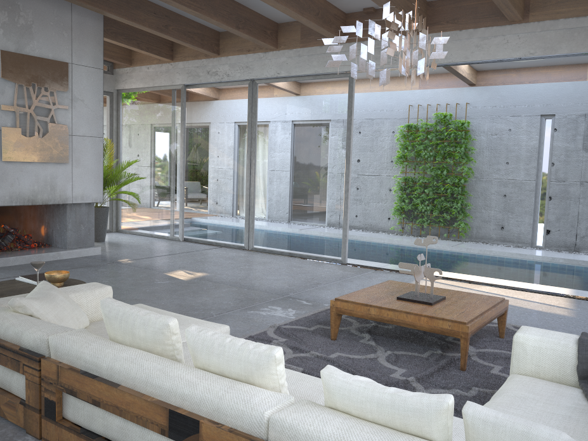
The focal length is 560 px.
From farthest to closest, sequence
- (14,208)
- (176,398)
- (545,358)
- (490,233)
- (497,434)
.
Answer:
(490,233) > (14,208) > (545,358) > (176,398) > (497,434)

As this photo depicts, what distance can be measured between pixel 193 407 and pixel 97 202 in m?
6.58

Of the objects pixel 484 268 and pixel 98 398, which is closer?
pixel 98 398

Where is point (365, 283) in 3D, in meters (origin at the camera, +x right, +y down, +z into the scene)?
(0.87, 0.76, 6.85)

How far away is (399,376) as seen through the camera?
3750 millimetres

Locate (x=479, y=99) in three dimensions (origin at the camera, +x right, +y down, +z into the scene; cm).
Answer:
(363, -237, 1101)

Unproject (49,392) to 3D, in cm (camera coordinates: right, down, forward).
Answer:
(-117, 82, 269)

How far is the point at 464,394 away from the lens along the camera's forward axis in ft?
11.4

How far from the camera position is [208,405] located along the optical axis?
2.12m

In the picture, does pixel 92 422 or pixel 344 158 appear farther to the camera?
pixel 344 158

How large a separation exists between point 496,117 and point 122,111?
7.18 metres

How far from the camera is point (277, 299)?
19.3 ft

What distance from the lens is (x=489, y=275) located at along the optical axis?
314 inches

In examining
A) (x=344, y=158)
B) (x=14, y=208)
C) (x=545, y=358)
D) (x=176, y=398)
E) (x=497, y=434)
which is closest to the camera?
(x=497, y=434)

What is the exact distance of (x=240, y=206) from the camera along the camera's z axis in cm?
928

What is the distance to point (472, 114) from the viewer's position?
36.4 feet

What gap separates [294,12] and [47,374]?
535cm

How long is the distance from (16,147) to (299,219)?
399 cm

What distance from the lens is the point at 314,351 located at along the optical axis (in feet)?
13.8

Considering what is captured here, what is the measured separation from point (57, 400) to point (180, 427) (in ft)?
2.78

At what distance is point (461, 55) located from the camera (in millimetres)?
6901

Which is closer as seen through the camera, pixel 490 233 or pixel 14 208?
pixel 14 208

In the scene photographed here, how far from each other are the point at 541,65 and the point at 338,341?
8.18m
